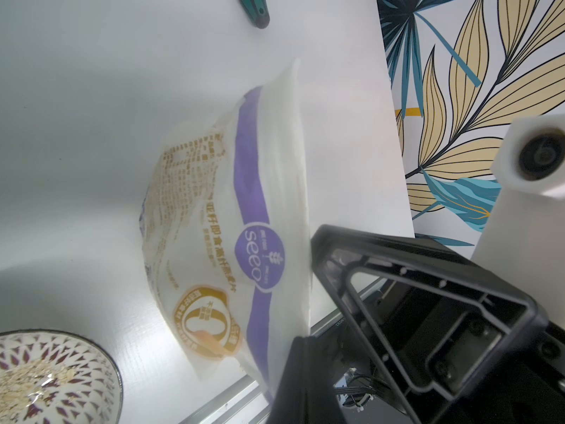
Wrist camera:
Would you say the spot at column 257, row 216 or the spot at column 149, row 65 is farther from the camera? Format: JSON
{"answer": "spot at column 149, row 65"}
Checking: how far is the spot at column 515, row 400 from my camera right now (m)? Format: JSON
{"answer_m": 0.085}
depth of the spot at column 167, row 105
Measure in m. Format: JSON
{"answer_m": 0.260}
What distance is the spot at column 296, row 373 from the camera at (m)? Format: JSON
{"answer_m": 0.073}
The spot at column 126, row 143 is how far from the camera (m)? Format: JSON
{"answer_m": 0.241}
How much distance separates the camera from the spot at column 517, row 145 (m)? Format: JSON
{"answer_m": 0.108}
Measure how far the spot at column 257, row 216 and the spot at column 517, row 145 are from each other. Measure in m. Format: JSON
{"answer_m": 0.132}
